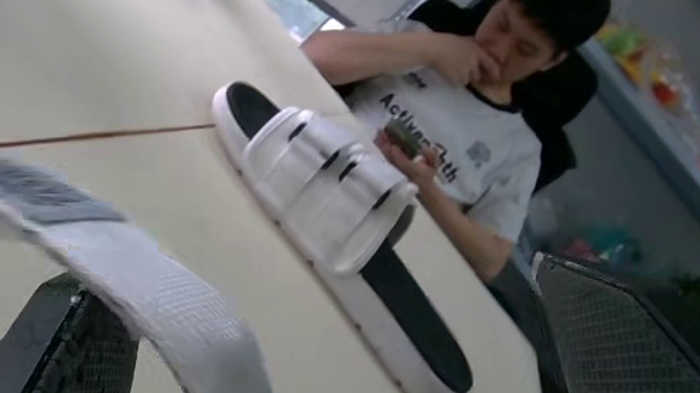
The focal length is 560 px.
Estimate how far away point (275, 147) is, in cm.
35.1
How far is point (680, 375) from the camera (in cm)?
6.5
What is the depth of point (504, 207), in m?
1.080
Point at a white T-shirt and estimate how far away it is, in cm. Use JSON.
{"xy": [487, 149], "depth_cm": 107.5}
